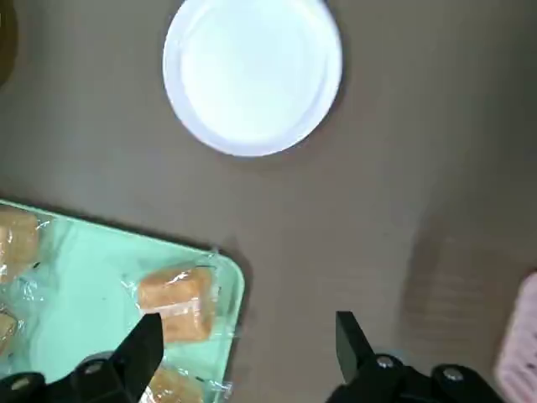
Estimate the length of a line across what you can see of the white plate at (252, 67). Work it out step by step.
True size ≈ 18.6 cm
Edges: (164, 78), (340, 78)
Size in the image = 340 - 164 = 176 px
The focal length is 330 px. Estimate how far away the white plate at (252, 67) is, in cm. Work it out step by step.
Depth = focal length × true size / size in the image = 330 × 18.6 / 176 = 34.9 cm
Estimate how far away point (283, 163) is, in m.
0.365
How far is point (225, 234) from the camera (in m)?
0.382
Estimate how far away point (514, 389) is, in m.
0.366
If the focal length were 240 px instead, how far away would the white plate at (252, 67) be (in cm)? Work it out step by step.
Depth = focal length × true size / size in the image = 240 × 18.6 / 176 = 25.4 cm
